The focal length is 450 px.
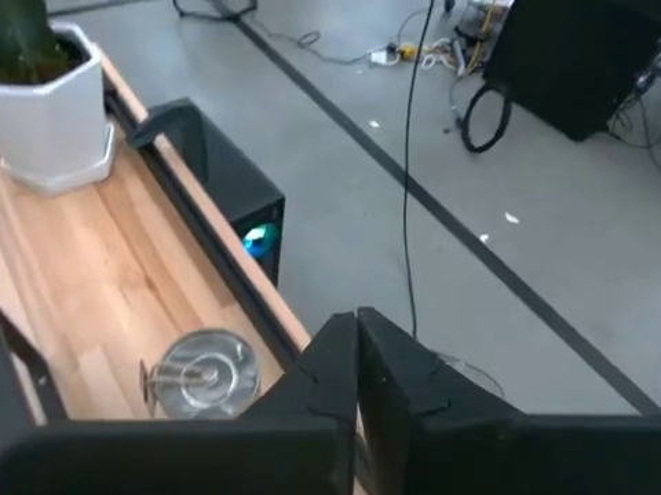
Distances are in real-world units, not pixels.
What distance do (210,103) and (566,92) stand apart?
1648mm

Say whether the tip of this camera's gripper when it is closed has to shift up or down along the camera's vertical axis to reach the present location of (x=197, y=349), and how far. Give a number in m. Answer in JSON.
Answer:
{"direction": "down", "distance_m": 0.060}

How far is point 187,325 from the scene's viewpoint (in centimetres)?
43.7

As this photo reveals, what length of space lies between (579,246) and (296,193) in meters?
1.10

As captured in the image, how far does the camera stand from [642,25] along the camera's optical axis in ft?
5.83

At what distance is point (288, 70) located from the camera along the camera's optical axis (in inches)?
88.58

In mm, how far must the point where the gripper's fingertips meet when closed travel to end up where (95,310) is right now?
405

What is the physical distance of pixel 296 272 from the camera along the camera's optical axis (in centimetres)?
151.0

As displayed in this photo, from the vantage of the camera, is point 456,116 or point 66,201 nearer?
point 66,201

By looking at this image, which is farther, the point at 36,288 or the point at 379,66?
the point at 379,66

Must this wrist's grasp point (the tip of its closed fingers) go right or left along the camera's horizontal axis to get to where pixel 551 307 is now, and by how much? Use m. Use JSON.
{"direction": "right", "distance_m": 0.751}

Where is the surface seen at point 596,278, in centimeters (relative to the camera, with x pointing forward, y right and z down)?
(165.1, 97.0, 11.3)

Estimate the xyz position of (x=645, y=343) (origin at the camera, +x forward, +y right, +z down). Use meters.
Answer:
(1.504, 1.045, 0.318)

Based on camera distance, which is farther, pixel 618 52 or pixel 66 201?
pixel 618 52

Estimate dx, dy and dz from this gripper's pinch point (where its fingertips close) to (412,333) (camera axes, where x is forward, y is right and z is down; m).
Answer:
(1.319, 0.253, 0.255)

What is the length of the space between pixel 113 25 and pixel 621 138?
2656 mm

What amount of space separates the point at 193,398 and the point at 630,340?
1.62m

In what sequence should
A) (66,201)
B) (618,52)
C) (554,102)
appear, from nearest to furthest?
(66,201) → (618,52) → (554,102)

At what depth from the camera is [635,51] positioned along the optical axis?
1.84 m

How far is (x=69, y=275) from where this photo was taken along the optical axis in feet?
1.48

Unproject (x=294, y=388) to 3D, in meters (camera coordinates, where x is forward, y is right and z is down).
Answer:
(0.065, -0.005, 0.021)

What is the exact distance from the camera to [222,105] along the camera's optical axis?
201.3 cm

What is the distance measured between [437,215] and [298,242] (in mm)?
566

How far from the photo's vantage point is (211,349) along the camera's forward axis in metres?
0.34

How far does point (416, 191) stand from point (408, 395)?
1.80 m

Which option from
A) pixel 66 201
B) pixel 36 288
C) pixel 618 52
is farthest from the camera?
pixel 618 52

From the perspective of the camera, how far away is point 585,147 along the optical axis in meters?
2.14
